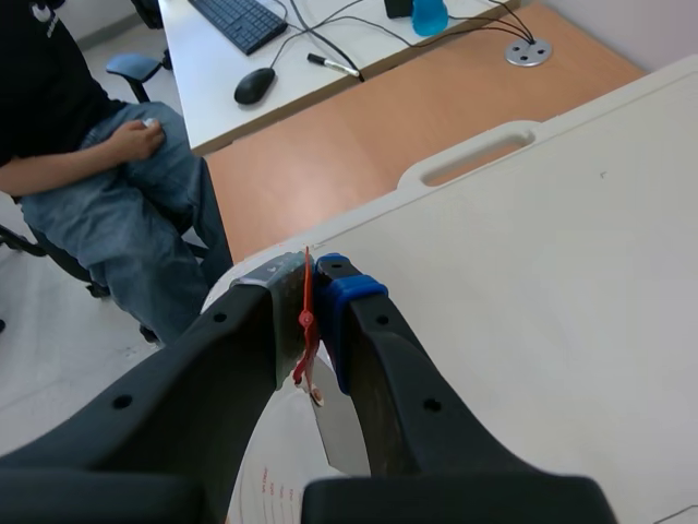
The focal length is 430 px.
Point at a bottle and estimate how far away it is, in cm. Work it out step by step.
Location: (430, 15)
Edges: (411, 18), (447, 18)
Size in the image = 447 - 411 = 36 px
Actual size: about 6.8 cm
Depth = focal length * actual size / size in the image = 430 * 6.8 / 36 = 81.2 cm
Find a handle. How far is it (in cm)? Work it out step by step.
Location: (517, 131)
Edges: (400, 187), (538, 123)
Size in the image = sqrt((538 - 400)^2 + (187 - 123)^2) = 152 px
Actual size: about 13.7 cm
Depth = focal length * actual size / size in the image = 430 * 13.7 / 152 = 38.8 cm
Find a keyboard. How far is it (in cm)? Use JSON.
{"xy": [245, 22], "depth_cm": 97.4}
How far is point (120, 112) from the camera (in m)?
1.127
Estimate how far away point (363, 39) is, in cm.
85.0
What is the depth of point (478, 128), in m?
0.678
